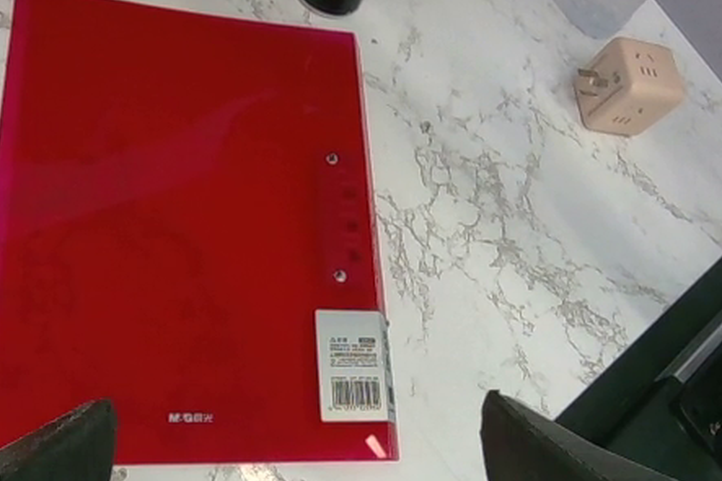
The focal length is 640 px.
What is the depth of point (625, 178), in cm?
54.4
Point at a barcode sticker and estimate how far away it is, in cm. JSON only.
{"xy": [356, 392], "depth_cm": 38.9}
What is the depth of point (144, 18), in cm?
43.8
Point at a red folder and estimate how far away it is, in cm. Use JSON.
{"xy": [183, 201], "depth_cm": 40.2}
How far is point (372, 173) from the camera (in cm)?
45.9
